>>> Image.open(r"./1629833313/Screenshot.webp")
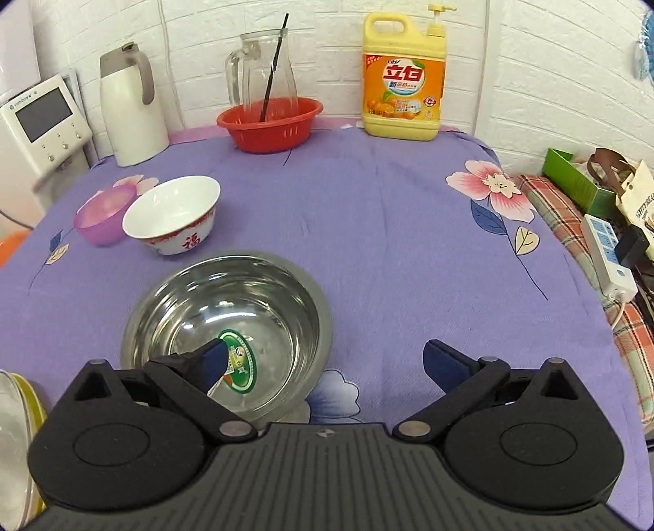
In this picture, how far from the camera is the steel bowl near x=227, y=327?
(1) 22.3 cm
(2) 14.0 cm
(1)
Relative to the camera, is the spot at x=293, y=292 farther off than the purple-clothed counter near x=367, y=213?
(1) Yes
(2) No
(2)
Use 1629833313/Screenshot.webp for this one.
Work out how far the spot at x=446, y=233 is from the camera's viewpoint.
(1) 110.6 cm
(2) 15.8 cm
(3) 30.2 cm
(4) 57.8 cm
(3)
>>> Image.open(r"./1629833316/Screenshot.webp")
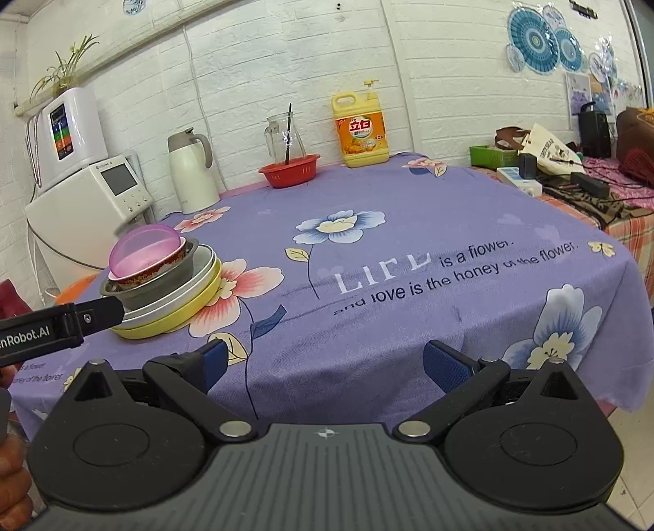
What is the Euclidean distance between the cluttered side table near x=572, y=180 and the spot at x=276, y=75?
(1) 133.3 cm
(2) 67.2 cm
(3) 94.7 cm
(3)
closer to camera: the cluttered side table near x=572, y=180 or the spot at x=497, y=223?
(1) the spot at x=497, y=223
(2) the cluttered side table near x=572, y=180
(1)
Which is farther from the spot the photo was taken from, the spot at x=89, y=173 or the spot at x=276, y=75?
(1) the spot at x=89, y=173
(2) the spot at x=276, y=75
(2)
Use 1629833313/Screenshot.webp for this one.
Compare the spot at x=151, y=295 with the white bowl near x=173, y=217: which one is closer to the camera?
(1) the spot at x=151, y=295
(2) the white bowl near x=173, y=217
(1)
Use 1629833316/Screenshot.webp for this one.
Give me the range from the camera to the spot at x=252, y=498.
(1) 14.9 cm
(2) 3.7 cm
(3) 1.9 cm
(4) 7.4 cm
(2)
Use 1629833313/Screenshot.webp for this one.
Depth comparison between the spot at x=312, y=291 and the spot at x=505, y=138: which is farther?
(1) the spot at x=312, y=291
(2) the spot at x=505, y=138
(2)
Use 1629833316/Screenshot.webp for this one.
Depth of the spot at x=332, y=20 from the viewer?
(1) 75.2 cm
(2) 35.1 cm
(1)
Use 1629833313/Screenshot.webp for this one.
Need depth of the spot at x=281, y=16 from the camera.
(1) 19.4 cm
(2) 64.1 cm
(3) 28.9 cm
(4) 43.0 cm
(4)
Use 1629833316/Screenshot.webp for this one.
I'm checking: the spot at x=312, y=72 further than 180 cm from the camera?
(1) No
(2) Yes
(1)
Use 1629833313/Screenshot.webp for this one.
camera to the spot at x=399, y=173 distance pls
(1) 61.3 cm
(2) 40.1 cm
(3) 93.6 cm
(2)
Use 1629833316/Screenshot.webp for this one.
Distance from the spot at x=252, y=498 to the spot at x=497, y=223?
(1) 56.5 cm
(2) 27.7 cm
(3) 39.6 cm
(3)
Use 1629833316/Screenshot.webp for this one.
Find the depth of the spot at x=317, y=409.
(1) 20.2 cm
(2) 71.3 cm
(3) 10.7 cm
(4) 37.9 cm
(1)
